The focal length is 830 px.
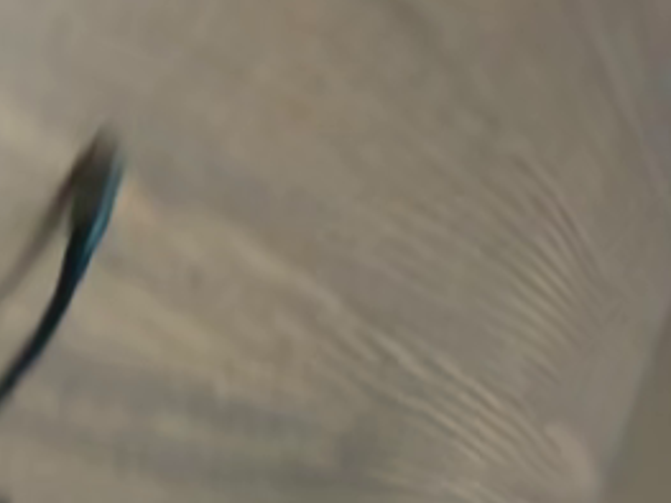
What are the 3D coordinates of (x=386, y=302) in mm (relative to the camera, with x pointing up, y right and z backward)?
(-24, 22, -396)

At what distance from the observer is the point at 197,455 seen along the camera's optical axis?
30.0 cm

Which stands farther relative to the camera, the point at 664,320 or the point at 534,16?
the point at 664,320

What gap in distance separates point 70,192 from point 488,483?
1.387 ft

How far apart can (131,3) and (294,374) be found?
0.551 feet

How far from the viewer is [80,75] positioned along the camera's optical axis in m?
0.219

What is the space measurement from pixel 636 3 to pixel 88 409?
0.464 meters

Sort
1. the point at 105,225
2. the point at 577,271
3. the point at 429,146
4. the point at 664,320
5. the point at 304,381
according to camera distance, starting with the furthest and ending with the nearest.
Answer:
the point at 664,320 > the point at 577,271 > the point at 429,146 > the point at 304,381 > the point at 105,225

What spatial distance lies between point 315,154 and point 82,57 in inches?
4.63

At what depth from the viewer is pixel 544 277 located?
56.4 cm

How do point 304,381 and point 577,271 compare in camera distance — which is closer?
point 304,381

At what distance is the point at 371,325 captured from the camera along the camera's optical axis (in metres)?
0.387

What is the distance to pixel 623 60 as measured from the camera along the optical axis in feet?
1.911

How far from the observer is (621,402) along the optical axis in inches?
32.12

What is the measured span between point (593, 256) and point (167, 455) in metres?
0.425

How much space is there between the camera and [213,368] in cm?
29.6

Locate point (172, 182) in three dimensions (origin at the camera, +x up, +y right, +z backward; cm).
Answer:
(2.2, -5.1, -25.8)

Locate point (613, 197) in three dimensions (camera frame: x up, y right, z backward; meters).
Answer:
(0.035, 0.188, -0.636)

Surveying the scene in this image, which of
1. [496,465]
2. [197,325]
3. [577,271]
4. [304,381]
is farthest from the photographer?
[577,271]

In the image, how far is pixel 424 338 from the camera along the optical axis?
439mm

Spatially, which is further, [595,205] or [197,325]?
[595,205]

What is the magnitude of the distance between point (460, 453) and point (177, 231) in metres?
0.310

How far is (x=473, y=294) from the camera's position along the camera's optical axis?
1.557 ft
